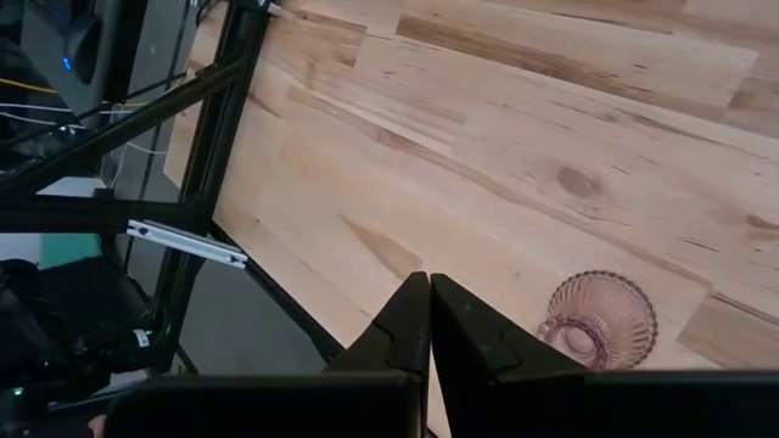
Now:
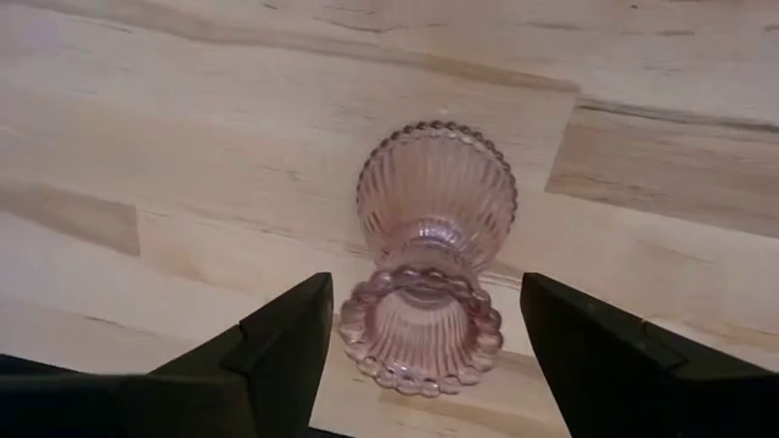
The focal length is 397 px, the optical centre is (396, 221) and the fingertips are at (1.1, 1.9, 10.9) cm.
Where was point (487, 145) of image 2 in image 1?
[642, 296]
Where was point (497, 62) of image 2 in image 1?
[660, 253]
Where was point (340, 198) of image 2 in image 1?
[540, 298]
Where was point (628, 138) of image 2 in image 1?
[747, 328]
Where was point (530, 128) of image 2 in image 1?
[673, 297]
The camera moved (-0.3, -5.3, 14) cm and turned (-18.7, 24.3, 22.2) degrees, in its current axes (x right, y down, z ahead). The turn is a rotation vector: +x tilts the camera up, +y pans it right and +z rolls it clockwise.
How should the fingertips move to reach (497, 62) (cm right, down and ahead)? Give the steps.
In image 1: (660, 253)
Lens distortion: small
Without the rotation = (660, 253) rotated by (18.7, -24.3, -22.2) degrees = (442, 65)
Disparity in x = 442 - 497 = -55 px
Pixels from centre = 442 - 396 = 46 px
Depth = (focal length * move right - pixels from centre * move ahead) / disparity = (397 * (-0.3) - 46 * 14) / (-55) = (-119.1 - 644) / (-55) = -763.1 / (-55) = 13.9 cm
Right of the camera = (x - centre x) * depth / focal length = (497 - 396) * 13.9 / 397 = 3.5 cm
Down from the camera = (y - centre y) * depth / focal length = (62 - 221) * 13.9 / 397 = -5.6 cm
Offset = (right, down, depth) - fingertips = (3.5, -5.6, 13.9) - (1.1, 1.9, 10.9) = (2.4, -7.5, 3.0) cm
Between the fingers? no
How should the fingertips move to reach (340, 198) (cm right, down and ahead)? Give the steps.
In image 1: (540, 298)
Lens distortion: small
Without the rotation = (540, 298) rotated by (18.7, -24.3, -22.2) degrees = (361, 143)
Disparity in y = 143 - 198 = -55 px
Pixels from centre = 143 - 221 = -78 px
Depth = (focal length * move down - pixels from centre * move ahead) / disparity = (397 * (-5.3) - (-78) * 14) / (-55) = (-2104.1 - (-1092)) / (-55) = -1012.1 / (-55) = 18.4 cm
Right of the camera = (x - centre x) * depth / focal length = (340 - 396) * 18.4 / 397 = -2.6 cm
Down from the camera = (y - centre y) * depth / focal length = (198 - 221) * 18.4 / 397 = -1.1 cm
Offset = (right, down, depth) - fingertips = (-2.6, -1.1, 18.4) - (1.1, 1.9, 10.9) = (-3.7, -3.0, 7.5) cm
Between the fingers? no
